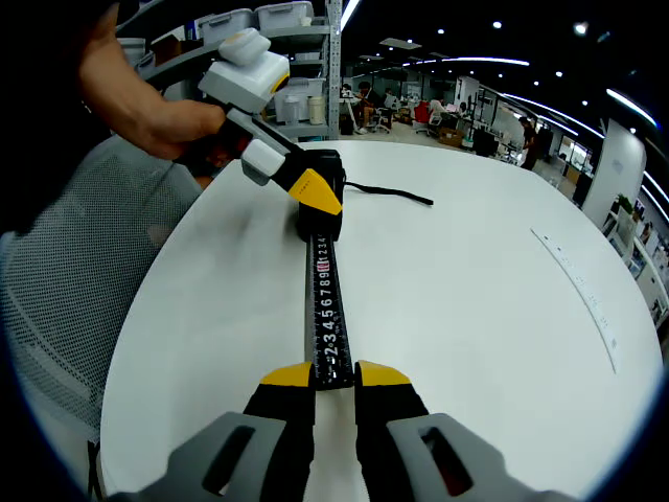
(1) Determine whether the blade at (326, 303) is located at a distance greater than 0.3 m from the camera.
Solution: no
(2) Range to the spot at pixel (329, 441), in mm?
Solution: Roughly 97 mm from the viewpoint.
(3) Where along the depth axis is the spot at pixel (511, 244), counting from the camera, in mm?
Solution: Maybe 240 mm.
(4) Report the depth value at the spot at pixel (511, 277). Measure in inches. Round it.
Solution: That's 8 in.
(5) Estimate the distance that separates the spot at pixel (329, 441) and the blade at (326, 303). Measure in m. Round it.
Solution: I'd say 0.09 m.
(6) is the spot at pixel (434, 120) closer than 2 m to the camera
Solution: no
